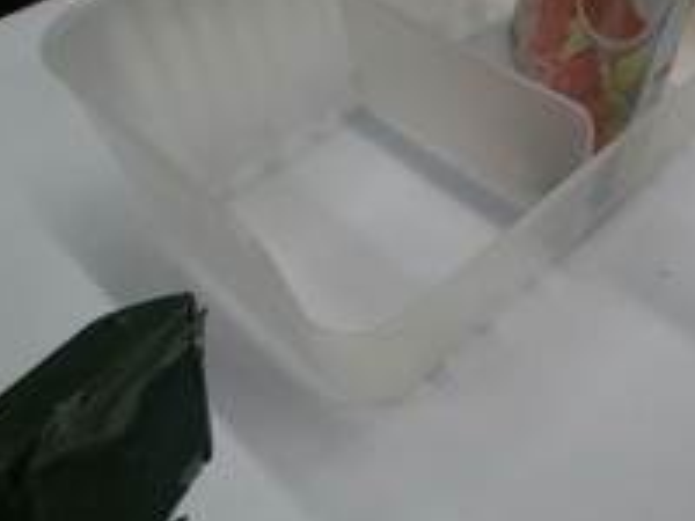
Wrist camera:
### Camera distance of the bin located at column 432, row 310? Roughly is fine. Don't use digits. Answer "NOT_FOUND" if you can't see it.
Two hundred sixteen millimetres.

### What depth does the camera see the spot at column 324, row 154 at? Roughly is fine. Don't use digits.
Three hundred thirty-one millimetres.

